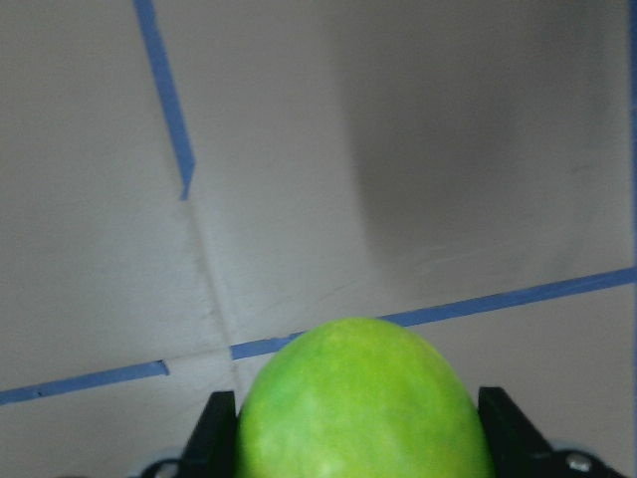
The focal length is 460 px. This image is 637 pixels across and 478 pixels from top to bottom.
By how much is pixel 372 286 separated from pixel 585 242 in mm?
128

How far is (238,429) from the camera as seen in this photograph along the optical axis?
14.4 centimetres

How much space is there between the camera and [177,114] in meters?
0.257

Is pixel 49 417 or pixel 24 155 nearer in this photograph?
pixel 24 155

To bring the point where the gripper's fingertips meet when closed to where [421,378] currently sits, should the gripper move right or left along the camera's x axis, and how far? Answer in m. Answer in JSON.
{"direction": "right", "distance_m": 0.020}

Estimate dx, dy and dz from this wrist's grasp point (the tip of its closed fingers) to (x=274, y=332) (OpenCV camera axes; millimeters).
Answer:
(-41, 1, 134)

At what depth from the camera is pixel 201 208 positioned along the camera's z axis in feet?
0.893

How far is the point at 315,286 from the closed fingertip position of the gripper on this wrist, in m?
0.129

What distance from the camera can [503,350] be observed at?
0.968 feet

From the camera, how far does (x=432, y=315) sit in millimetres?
289

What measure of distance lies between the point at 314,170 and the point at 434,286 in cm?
10.2

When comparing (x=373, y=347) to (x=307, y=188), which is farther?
(x=307, y=188)

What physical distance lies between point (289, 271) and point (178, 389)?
113 millimetres

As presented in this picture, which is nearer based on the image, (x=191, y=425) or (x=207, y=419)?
(x=207, y=419)

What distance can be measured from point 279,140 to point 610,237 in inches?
7.97

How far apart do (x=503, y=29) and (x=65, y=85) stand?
9.36 inches

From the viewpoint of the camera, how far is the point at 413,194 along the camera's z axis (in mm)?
268

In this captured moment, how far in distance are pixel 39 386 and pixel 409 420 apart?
279 millimetres

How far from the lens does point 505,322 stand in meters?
0.290

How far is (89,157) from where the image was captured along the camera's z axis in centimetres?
26.5

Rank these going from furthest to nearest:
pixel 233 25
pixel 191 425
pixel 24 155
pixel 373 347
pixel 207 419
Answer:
1. pixel 191 425
2. pixel 24 155
3. pixel 233 25
4. pixel 373 347
5. pixel 207 419

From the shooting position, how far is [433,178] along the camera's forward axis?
10.43 inches

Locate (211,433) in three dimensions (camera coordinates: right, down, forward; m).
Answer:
(-0.029, 0.052, 0.123)

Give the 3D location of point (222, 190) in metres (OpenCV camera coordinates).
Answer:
(-0.057, -0.028, 0.269)

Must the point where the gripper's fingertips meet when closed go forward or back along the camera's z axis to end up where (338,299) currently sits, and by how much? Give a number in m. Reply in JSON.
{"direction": "forward", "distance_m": 0.127}

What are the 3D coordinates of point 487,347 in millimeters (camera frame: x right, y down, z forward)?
(106, 69, 295)

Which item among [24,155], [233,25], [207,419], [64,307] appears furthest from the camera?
[64,307]
